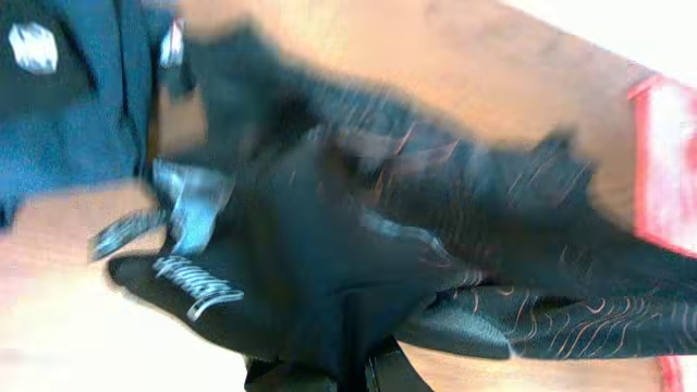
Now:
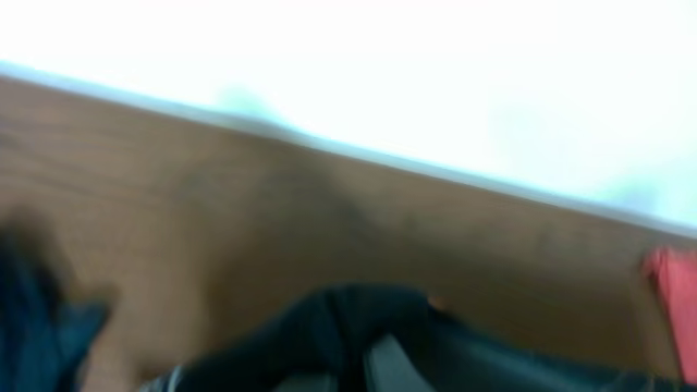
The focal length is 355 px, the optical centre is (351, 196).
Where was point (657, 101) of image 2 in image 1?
out of view
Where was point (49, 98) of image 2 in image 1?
out of view
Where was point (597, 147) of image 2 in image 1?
out of view
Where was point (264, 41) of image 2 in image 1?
out of view
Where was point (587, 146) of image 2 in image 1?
out of view
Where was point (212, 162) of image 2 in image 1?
out of view
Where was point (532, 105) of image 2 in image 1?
out of view
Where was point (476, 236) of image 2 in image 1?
[490, 27]
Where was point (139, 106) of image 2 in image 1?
out of view
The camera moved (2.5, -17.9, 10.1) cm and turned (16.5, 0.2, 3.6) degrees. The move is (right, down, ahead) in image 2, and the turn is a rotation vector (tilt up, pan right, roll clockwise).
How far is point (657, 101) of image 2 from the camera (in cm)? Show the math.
Same point in image 1: out of view, so can't triangulate
Depth by eye ≈ 48.6 cm
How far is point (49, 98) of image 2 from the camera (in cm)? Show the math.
Same point in image 1: out of view, so can't triangulate
Depth by eye ≈ 41.0 cm
